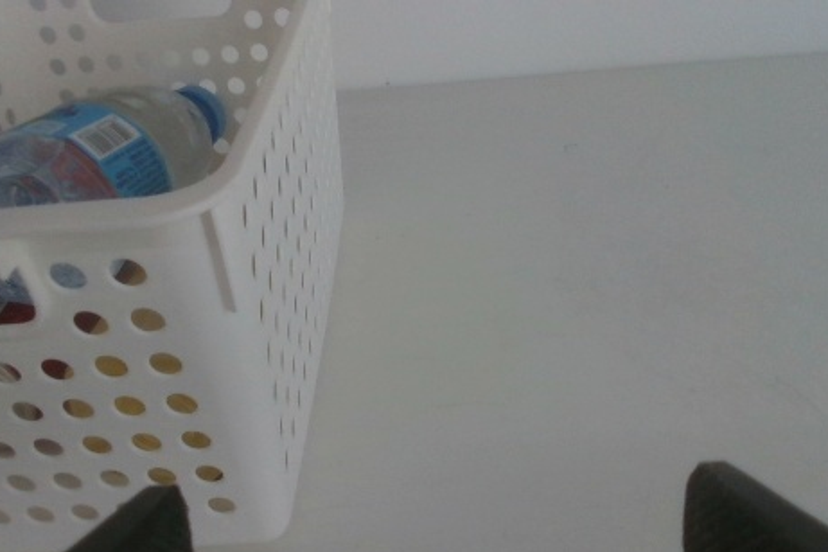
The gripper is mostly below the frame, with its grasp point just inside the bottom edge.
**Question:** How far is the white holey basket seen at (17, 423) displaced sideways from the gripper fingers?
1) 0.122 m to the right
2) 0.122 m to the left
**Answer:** 2

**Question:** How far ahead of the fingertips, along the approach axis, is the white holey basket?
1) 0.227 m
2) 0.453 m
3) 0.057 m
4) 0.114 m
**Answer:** 4

